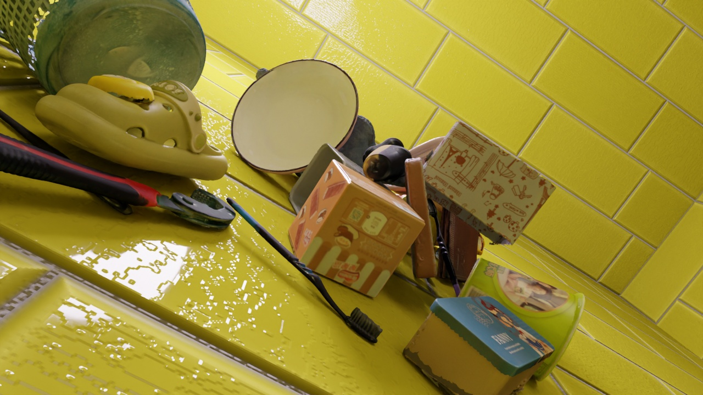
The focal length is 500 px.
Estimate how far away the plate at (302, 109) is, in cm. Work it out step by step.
Edges: (232, 116), (357, 116)
True size across the line of sight ≈ 18.1 cm
Apparent size = 357 − 232 = 125 px
Distance from the camera = focal length × true size ÷ apparent size = 500 × 18.1 ÷ 125 = 72.4 cm
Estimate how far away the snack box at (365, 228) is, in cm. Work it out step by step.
Edges: (305, 200), (401, 260)
True size across the line of sight ≈ 11.5 cm
Apparent size = √((401 − 305)² + (260 − 200)²) = 113 px
Distance from the camera = focal length × true size ÷ apparent size = 500 × 11.5 ÷ 113 = 50.9 cm
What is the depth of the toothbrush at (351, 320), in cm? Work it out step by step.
Edges: (225, 199), (380, 335)
True size across the line of sight ≈ 17.9 cm
Apparent size = √((380 − 225)² + (335 − 199)²) = 206 px
Distance from the camera = focal length × true size ÷ apparent size = 500 × 17.9 ÷ 206 = 43.4 cm
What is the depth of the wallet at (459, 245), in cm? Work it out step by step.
Edges: (444, 207), (441, 278)
True size across the line of sight ≈ 11.0 cm
Apparent size = √((444 − 441)² + (278 − 207)²) = 71 px
Distance from the camera = focal length × true size ÷ apparent size = 500 × 11.0 ÷ 71 = 77.5 cm
